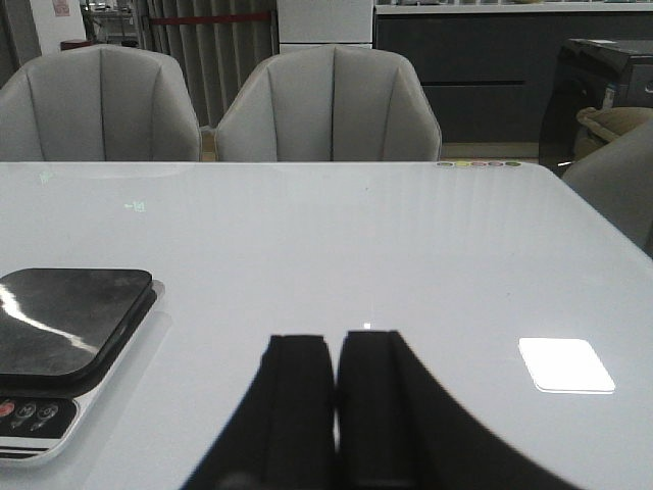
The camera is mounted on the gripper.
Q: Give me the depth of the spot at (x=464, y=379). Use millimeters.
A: 376 mm
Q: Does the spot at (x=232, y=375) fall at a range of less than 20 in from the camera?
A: yes
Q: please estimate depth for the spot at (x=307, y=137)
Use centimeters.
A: 113.9 cm
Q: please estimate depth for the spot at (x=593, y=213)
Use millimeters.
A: 645 mm
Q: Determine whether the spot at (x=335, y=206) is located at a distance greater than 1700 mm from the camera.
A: no
